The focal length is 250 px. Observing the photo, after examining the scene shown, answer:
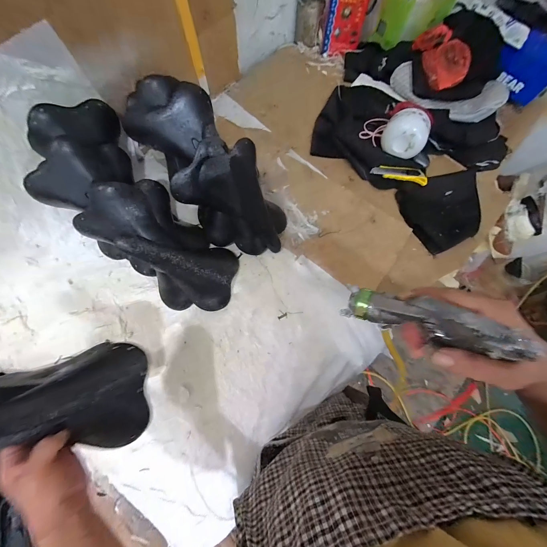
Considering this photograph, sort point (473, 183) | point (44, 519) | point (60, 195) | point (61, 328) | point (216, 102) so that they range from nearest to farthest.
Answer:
point (44, 519) → point (60, 195) → point (61, 328) → point (473, 183) → point (216, 102)

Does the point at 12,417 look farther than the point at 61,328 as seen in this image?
No

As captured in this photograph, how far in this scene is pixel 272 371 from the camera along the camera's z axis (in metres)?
0.56

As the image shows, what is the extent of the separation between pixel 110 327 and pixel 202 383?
10.06 inches

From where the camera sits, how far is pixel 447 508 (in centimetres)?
18.3

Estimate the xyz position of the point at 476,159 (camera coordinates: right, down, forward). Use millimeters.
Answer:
(578, -324, 706)

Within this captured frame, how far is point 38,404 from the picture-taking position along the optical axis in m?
0.31

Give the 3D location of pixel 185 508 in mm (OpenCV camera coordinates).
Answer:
(-174, 461, 487)

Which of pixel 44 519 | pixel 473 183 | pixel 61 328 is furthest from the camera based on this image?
pixel 473 183

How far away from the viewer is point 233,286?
60.5 centimetres

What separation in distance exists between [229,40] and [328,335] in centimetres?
83.6

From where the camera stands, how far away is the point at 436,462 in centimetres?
22.8

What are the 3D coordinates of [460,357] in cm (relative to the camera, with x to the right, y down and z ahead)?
(15.4, 6.9, 20.3)

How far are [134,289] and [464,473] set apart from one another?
0.65 metres

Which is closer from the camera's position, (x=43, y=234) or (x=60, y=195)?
(x=60, y=195)

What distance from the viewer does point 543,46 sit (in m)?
0.69

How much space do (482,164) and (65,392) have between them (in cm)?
106.5

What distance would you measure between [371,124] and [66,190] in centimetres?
74.9

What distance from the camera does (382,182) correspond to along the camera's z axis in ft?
2.22

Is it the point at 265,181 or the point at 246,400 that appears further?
the point at 265,181

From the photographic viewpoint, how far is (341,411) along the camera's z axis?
0.46 m

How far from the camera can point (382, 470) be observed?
0.23m

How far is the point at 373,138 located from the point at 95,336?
2.860 ft
